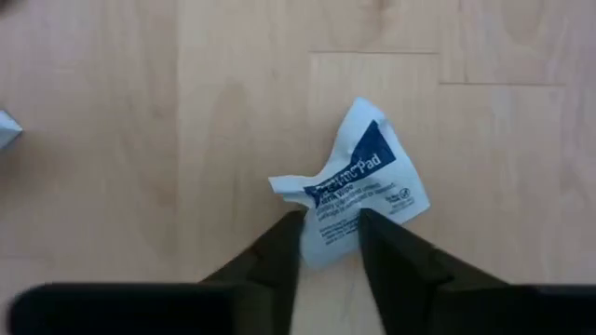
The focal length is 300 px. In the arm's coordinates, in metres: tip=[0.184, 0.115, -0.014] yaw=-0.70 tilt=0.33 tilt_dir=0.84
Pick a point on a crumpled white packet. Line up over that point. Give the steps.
Crumpled white packet: at (358, 186)
Going straight down, the gripper lands at: (328, 219)
Error right in the picture ≈ 0.007 m
Error up in the picture ≈ 0.013 m
Picture right, in the arm's axes = (cos(yaw), sin(yaw)) = (cos(-0.70), sin(-0.70)) = (0.765, -0.644)
Picture up, in the arm's axes = (-sin(yaw), cos(yaw)) = (0.644, 0.765)
Move = error right × picture right + error up × picture up = 0.007 × (0.765, -0.644) + 0.013 × (0.644, 0.765) = (0.014, 0.005) m
New position = tip + move = (0.184, 0.115) + (0.014, 0.005) = (0.198, 0.120) m
Distance to move = √(0.014² + 0.005²) = 0.015 m
Lined up before the move (within 0.02 m)? 0.015 < 0.02, so yes
